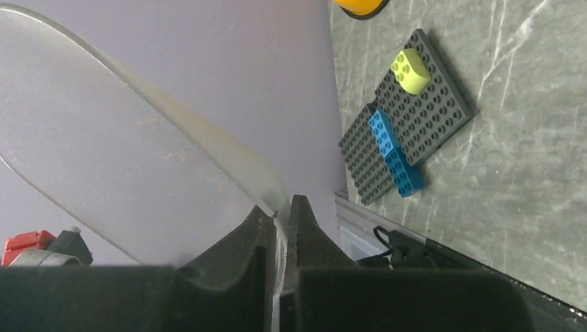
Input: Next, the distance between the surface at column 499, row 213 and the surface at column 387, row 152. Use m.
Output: 0.171
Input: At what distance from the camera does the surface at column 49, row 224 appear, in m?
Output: 0.619
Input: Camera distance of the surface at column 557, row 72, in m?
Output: 0.323
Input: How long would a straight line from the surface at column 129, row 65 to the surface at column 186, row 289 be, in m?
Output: 0.662
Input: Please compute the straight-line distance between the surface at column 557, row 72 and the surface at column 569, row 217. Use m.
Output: 0.131
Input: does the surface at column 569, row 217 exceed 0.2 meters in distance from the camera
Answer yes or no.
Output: yes
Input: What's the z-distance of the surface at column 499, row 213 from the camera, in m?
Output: 0.414
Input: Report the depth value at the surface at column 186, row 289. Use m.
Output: 0.041
